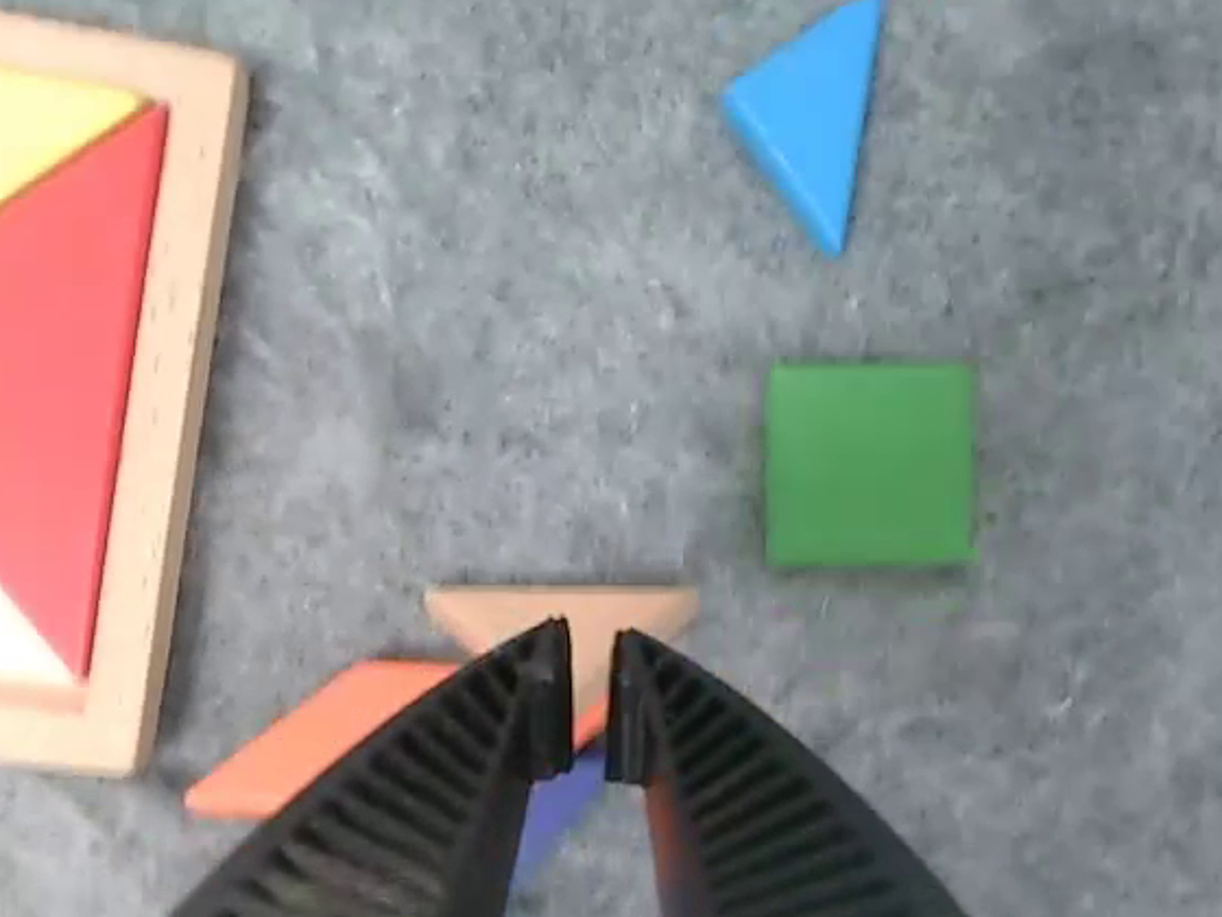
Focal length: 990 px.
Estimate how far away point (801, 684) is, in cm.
18.1
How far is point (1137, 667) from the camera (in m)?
0.182
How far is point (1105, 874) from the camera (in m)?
0.183
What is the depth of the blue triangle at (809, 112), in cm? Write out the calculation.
Physical span: about 2.5 cm
Edge pixels: (722, 98), (864, 122)
Span in pixels = sqrt((864 - 722)^2 + (122 - 98)^2) = 144 px
Distance = focal length * physical span / span in pixels = 990 * 2.5 / 144 = 17.2 cm
